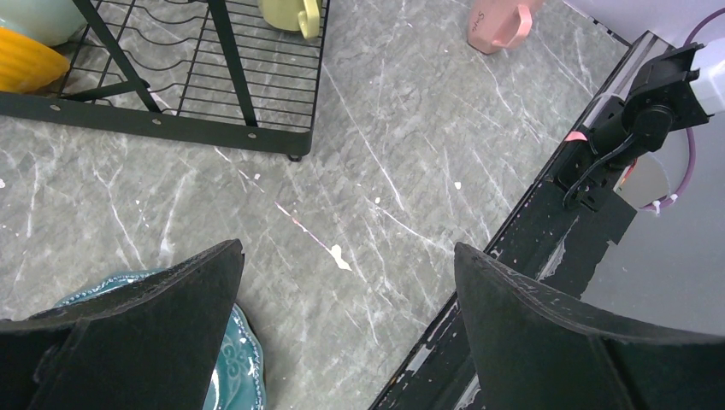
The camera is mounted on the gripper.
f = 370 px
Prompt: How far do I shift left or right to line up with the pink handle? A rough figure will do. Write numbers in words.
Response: Right: twenty centimetres

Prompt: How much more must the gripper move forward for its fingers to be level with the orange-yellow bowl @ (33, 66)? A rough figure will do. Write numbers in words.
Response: Twenty-five centimetres

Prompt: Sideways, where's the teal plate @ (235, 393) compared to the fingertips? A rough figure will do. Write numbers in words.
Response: Left: ten centimetres

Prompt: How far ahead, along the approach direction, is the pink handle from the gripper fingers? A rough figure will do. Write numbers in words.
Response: Thirty-eight centimetres

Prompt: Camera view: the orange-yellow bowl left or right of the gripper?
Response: Left

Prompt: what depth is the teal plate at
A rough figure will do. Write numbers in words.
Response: Thirty-one centimetres

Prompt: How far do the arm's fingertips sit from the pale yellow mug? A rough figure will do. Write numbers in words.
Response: Forty-one centimetres

